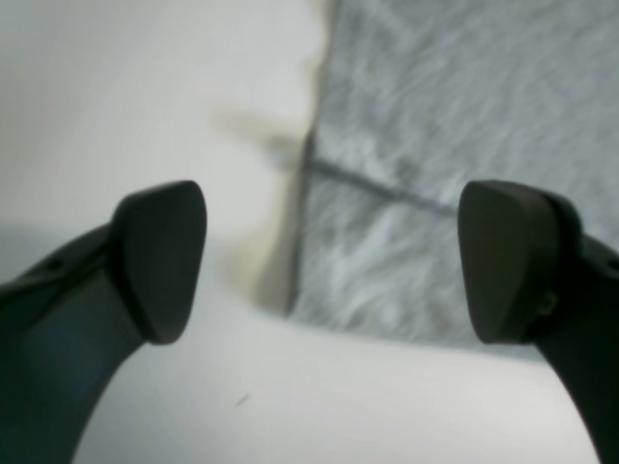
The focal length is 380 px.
Work out how far the spot at (x=197, y=119) is from the camera's viewpoint. [inches]
Answer:
7.9 inches
What's the camera's distance to the spot at (x=480, y=67) (inches)?
Answer:
9.6 inches
the depth at the spot at (x=485, y=162) (inches)?
Answer:
8.4 inches
Is the spot at (x=233, y=442) less than 10 inches out from the lens?
Answer:
Yes
